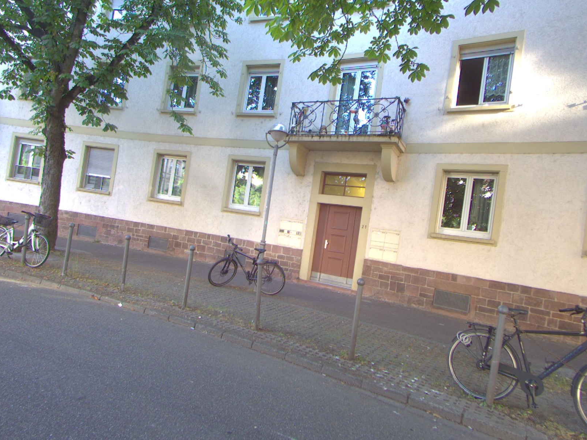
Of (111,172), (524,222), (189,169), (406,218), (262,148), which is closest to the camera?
(524,222)

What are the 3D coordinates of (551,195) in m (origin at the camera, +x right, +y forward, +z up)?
(5.50, 7.85, 0.50)

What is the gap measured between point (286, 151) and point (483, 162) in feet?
17.4

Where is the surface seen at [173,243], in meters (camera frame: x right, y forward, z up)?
(-4.06, 12.13, -0.77)

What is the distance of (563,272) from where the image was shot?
7.57 meters

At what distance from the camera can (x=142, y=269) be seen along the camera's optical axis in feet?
30.1

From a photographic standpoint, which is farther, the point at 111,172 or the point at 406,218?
the point at 111,172

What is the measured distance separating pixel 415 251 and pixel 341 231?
2.13 metres

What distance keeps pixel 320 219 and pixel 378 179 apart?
79.1 inches

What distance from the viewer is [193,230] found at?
473 inches

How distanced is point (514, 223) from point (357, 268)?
3.80m

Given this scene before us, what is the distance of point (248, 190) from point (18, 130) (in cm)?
952

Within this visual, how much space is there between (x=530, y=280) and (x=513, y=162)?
2544mm

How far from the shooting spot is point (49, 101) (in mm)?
8174

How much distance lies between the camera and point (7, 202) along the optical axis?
1354 centimetres

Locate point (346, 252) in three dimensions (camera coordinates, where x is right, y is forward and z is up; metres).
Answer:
(1.48, 10.27, -0.87)

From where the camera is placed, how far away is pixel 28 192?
13519mm

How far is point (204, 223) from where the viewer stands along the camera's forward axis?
11.9 m

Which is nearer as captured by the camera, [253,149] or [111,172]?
[253,149]

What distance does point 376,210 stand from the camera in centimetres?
977

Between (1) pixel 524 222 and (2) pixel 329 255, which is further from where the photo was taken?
(2) pixel 329 255

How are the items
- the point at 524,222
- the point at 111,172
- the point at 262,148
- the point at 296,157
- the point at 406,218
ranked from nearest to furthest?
the point at 524,222
the point at 406,218
the point at 296,157
the point at 262,148
the point at 111,172

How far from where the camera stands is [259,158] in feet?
37.4
